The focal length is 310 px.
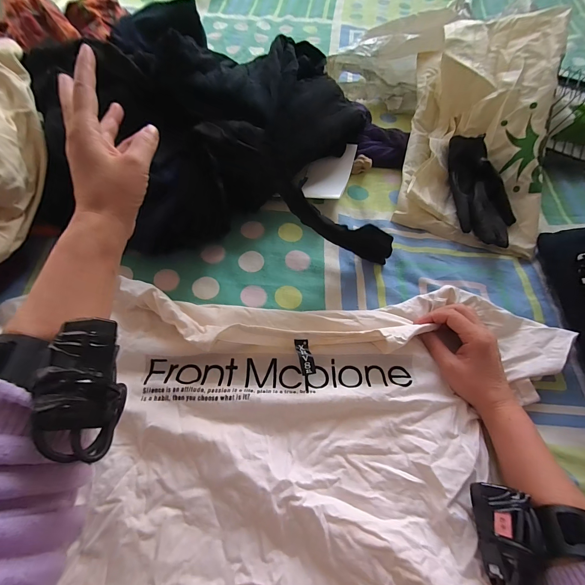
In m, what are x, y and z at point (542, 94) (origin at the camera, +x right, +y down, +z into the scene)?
(0.373, -0.293, 0.466)

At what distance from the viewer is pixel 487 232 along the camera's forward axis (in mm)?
444

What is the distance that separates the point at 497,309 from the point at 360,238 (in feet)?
0.669

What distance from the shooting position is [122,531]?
0.927 ft

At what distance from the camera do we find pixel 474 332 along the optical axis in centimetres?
34.8

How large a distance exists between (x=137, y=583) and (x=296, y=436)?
0.621ft

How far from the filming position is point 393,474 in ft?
1.028

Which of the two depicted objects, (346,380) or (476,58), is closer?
(346,380)

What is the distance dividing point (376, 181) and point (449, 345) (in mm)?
299

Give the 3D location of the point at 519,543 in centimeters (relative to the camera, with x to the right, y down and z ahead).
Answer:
(19.0, 21.0, 25.1)

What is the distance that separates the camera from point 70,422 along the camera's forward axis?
188 mm

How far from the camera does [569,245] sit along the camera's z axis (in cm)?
41.0

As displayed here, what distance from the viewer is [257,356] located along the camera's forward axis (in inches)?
14.52

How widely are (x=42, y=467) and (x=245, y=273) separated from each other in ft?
0.961

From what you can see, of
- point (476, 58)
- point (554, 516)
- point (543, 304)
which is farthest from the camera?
point (476, 58)

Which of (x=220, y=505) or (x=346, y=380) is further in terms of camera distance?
(x=346, y=380)

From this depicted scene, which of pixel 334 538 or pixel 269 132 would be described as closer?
pixel 334 538

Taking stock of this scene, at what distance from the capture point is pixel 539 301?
0.425 meters

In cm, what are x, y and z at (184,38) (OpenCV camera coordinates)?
(-13.6, -32.1, 39.8)

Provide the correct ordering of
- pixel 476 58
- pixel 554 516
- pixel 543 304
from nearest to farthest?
pixel 554 516, pixel 543 304, pixel 476 58

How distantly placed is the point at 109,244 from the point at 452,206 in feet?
1.583

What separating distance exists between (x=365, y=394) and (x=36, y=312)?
31.0cm

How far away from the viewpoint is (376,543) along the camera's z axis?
27.2 cm
